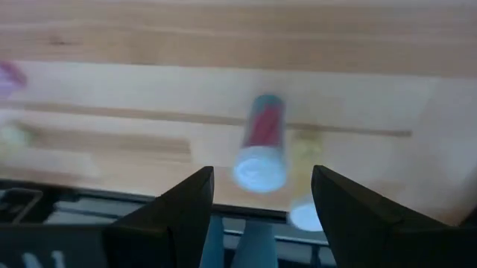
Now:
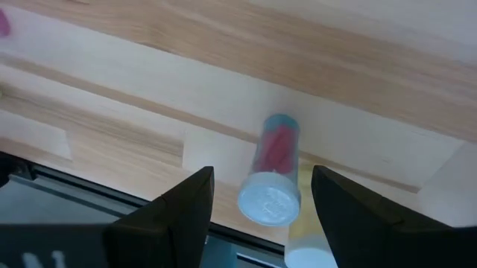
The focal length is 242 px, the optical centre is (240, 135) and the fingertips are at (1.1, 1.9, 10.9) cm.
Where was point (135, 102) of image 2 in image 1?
[139, 115]
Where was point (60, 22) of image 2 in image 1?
[60, 64]
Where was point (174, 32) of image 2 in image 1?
[153, 46]
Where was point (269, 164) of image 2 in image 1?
[256, 140]
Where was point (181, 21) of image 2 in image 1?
[156, 37]
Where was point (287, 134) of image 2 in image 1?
[271, 111]
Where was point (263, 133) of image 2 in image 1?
[250, 114]
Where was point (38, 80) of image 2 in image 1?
[56, 116]
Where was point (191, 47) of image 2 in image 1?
[172, 55]
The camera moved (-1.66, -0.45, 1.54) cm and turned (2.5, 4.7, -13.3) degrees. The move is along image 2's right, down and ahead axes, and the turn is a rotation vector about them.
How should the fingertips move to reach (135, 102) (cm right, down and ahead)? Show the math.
Same point in image 1: (139, 115)
Lens distortion: small
Without the rotation = (139, 115) rotated by (-2.5, -4.7, 13.3) degrees = (122, 99)
Disparity in x = 122 − 135 = -13 px
Pixels from centre = 122 − 240 = -118 px
Depth = (focal length × move right − pixels from centre × move ahead) ÷ disparity = (242 × (-1.66) − (-118) × 1.54) ÷ (-13) = (-401.72 − (-181.72)) ÷ (-13) = -220 ÷ (-13) = 16.9 cm
Right of the camera = (x − centre x) × depth ÷ focal length = (135 − 240) × 16.9 ÷ 242 = -7.3 cm
Down from the camera = (y − centre y) × depth ÷ focal length = (102 − 135) × 16.9 ÷ 242 = -2.3 cm
From the fingertips = (right, down, depth) − fingertips = (-7.3, -2.3, 16.9) − (1.1, 1.9, 10.9) = (-8.4, -4.2, 6.0) cm
Is that point where the fingertips would close? no
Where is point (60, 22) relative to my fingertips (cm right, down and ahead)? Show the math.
Same point in image 1: (60, 64)
Lens distortion: small
Without the rotation = (60, 64) rotated by (-2.5, -4.7, 13.3) degrees = (52, 28)
Disparity in x = 52 − 60 = -8 px, too small to triangulate
Estimated depth ≈ 13.9 cm
Right of the camera ≈ -10.5 cm
Down from the camera ≈ -6.5 cm
From the fingertips = (right, down, depth) − fingertips = (-10.5, -6.5, 13.9) − (1.1, 1.9, 10.9) = (-11.6, -8.4, 3.0) cm
Is that point where the fingertips would close? no
